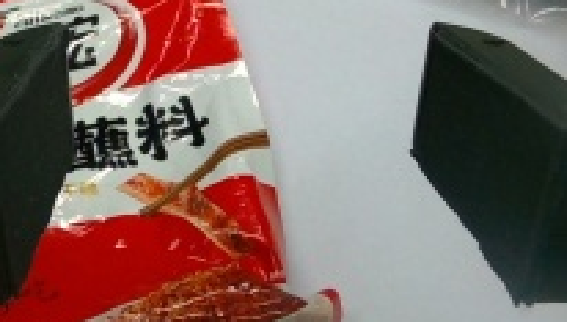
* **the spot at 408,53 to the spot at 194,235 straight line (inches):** 5
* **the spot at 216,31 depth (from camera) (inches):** 10
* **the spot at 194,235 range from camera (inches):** 7
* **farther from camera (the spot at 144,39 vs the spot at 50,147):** spot at 144,39
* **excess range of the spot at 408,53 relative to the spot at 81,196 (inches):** 3
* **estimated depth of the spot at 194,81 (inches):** 9
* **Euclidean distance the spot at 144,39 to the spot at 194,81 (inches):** 1
